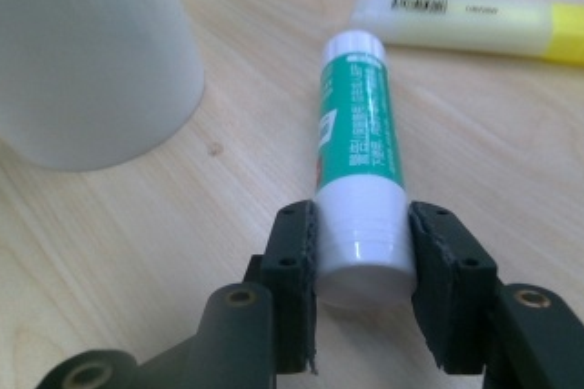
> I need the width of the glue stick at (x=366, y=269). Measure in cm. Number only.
2
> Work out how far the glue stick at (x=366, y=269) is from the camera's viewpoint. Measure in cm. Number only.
8
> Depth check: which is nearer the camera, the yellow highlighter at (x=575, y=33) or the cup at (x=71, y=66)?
cup
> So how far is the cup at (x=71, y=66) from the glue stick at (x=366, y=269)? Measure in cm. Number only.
10
